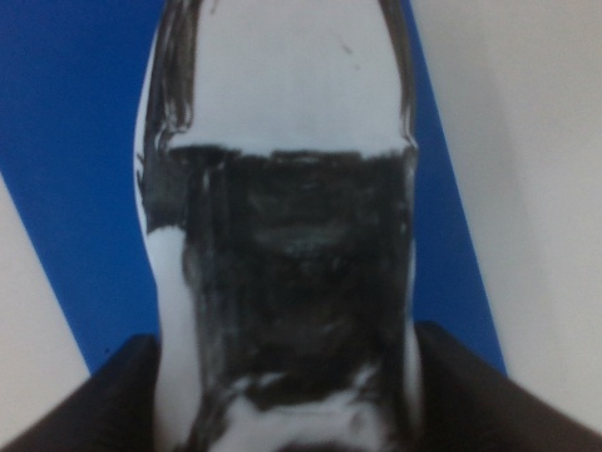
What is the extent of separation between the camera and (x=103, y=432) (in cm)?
8.2

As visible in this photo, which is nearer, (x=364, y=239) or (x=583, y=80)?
(x=364, y=239)

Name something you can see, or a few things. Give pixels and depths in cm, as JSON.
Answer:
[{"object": "mat", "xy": [47, 150], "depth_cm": 12.9}, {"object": "shoe", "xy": [286, 188], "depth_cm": 8.7}]

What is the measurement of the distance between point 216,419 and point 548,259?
118mm

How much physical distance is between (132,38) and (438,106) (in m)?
0.077

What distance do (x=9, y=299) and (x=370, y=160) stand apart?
0.097 m

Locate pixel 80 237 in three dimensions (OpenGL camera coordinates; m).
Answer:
(-0.053, -0.003, -0.135)

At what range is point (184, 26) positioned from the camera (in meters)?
0.090

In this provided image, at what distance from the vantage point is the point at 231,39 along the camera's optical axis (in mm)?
90

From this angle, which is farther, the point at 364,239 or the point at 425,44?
the point at 425,44

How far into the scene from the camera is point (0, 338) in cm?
13.7

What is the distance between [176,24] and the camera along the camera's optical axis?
0.091m

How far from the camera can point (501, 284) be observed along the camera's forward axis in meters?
0.164

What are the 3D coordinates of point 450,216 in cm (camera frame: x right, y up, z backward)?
(4.0, 0.3, -15.6)

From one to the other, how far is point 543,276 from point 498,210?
2.6 centimetres

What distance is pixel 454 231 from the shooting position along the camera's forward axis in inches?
6.19

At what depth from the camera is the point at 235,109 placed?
8.9 cm

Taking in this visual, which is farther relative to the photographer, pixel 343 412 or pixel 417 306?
pixel 417 306
